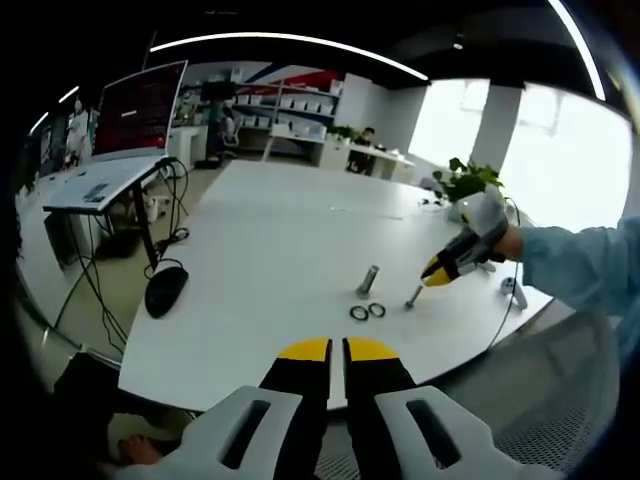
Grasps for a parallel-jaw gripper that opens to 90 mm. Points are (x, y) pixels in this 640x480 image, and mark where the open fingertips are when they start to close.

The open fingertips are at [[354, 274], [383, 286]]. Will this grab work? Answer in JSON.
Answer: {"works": true}

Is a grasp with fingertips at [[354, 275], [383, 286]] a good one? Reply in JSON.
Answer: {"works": true}

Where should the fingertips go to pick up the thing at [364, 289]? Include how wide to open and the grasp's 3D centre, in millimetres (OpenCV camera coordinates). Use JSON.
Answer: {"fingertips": [[357, 273], [381, 287]], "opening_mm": 53, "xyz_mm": [65, 69, 384]}

